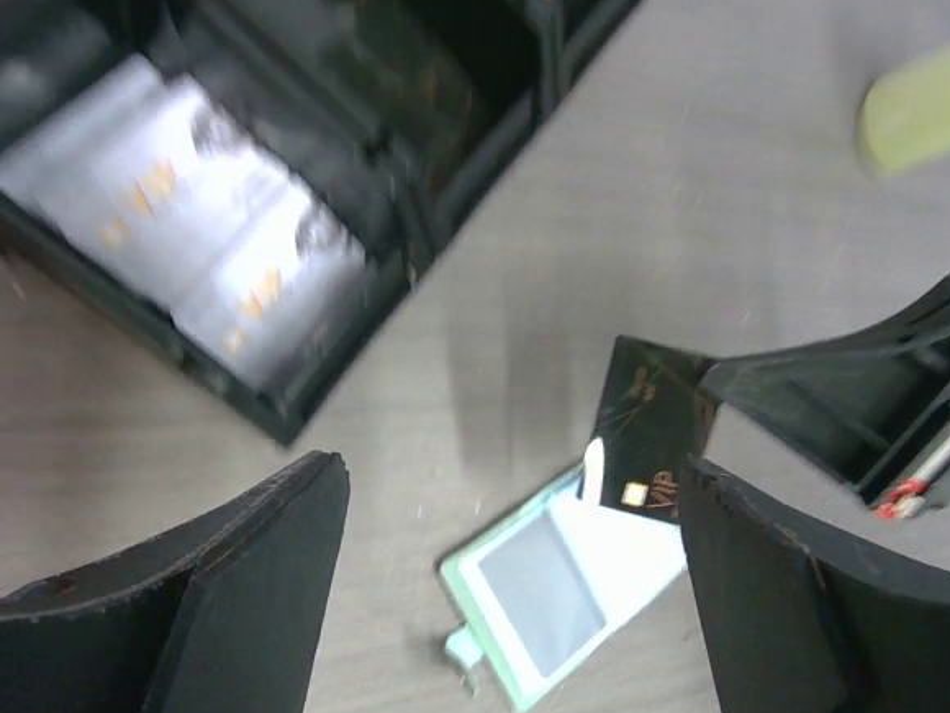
Input: how wide is the dark credit card @ (652, 415), more than 0.09 meters? True or false?
Output: false
Input: how long is the thing, the dark credit card @ (652, 415)
(Unit: metres)
Output: 0.079
